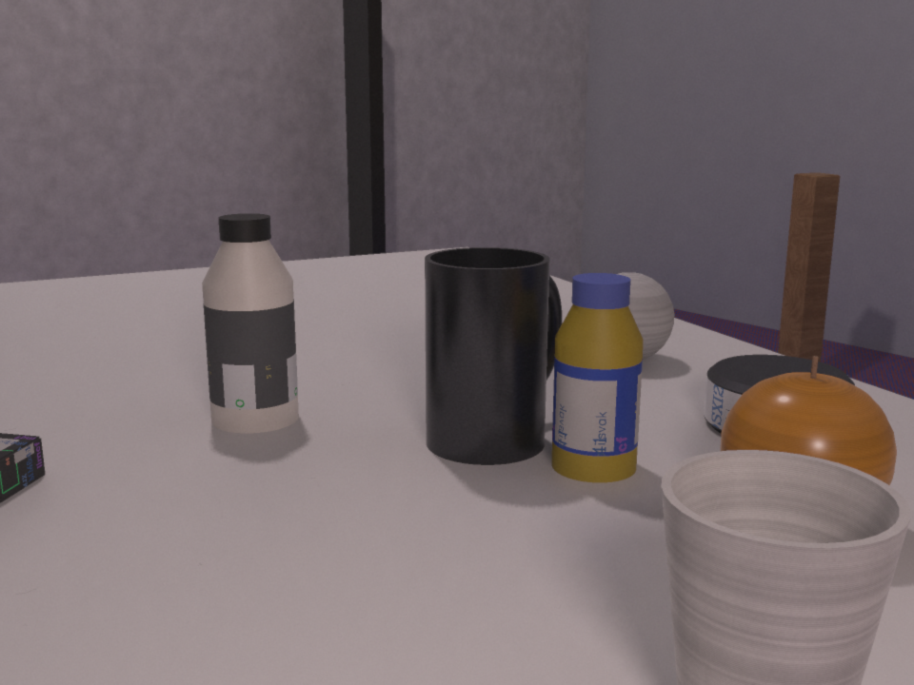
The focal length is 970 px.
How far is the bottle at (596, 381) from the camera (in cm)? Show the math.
Actual span ≈ 10.9 cm
Edges: (592, 481), (602, 273)
Span in the image = sqrt((602 - 592)^2 + (481 - 273)^2) = 208 px
Distance = focal length * actual span / span in the image = 970 * 10.9 / 208 = 50.8 cm
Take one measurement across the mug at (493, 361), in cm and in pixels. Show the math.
Actual span ≈ 12.8 cm
Edges: (493, 247), (493, 464)
Span in the image = 464 - 247 = 217 px
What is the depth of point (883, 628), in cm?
37.6
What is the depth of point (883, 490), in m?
0.299
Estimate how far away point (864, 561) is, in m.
0.265
